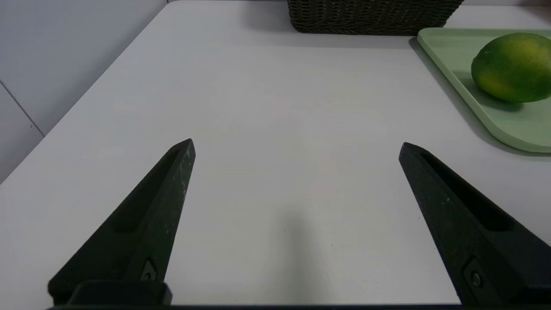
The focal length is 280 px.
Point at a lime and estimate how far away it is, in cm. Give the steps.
Position in the image: (512, 66)
Edge pixels: (510, 33), (510, 102)
Size in pixels = 102 − 33 = 69 px
True size ≈ 6.8 cm
Distance = focal length × true size ÷ size in pixels = 280 × 6.8 ÷ 69 = 27.6 cm
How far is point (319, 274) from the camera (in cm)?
16.9
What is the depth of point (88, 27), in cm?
33.6
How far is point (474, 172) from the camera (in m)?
0.228
